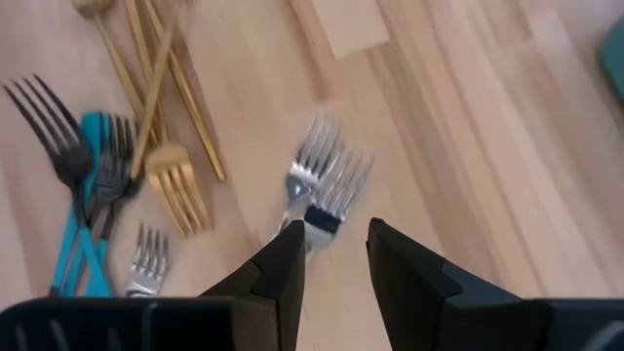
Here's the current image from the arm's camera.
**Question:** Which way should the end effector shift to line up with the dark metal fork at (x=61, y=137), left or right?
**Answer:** left

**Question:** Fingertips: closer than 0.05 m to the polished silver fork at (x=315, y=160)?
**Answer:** no

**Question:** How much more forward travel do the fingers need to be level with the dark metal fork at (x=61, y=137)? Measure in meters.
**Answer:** 0.10

